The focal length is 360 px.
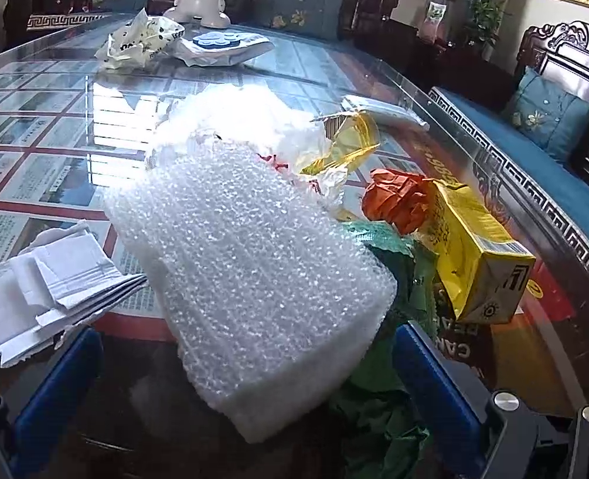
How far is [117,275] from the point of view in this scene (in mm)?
168

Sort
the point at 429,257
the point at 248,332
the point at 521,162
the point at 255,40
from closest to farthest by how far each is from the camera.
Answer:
the point at 248,332, the point at 429,257, the point at 255,40, the point at 521,162

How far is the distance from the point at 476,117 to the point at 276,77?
3.326 feet

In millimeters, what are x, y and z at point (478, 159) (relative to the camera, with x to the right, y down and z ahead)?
(303, -125, 524)

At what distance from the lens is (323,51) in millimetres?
938

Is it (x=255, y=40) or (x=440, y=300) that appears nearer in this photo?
(x=440, y=300)

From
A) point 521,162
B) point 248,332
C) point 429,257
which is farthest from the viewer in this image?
point 521,162

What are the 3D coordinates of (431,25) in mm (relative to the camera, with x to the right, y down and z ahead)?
(804, -1164, 1653)

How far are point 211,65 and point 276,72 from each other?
0.411 ft

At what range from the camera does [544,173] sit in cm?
96.2

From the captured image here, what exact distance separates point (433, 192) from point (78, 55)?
59.0cm

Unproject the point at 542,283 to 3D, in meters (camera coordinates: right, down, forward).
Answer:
(0.248, 0.045, 0.294)

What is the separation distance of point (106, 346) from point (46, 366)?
0.077m

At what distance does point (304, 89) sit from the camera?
55.0cm

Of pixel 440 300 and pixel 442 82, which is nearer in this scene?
pixel 440 300

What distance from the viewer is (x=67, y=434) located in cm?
10.9

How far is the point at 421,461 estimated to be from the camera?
143mm

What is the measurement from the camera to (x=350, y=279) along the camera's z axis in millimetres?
91

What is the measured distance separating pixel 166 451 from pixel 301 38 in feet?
3.969

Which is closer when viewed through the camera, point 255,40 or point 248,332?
point 248,332

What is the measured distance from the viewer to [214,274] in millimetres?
88

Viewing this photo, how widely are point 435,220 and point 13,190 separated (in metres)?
0.307

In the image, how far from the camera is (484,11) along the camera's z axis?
155.4cm
